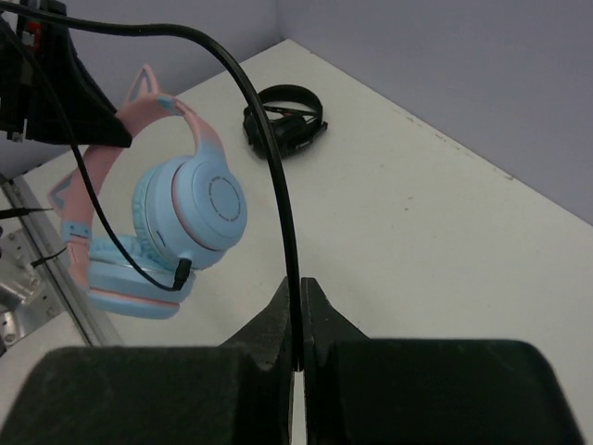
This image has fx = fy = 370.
From the viewpoint of this photo, the point at (473, 183) is 677 millimeters away.
By my estimate, the point at (218, 108) is 808 millimeters from the camera.
The photo places the point at (348, 247) at a depth of 609 millimeters.
